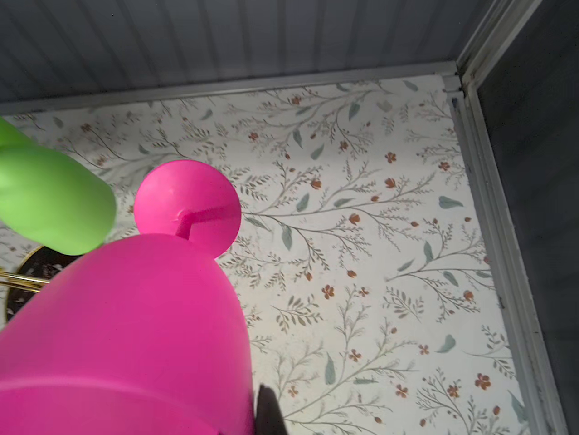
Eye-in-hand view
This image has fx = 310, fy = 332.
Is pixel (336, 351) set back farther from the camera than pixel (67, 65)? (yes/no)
no
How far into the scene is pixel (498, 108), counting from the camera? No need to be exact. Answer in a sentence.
Relative to the camera, pixel (498, 108) sits at a depth of 52 centimetres.
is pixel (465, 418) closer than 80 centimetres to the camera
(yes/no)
yes
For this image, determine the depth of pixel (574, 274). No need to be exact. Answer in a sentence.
The range from the camera to pixel (574, 274) is 40 centimetres.
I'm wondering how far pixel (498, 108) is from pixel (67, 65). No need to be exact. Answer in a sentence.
The estimated distance from pixel (498, 108) to pixel (67, 65) is 71 centimetres.
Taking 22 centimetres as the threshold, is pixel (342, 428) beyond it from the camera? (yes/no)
yes
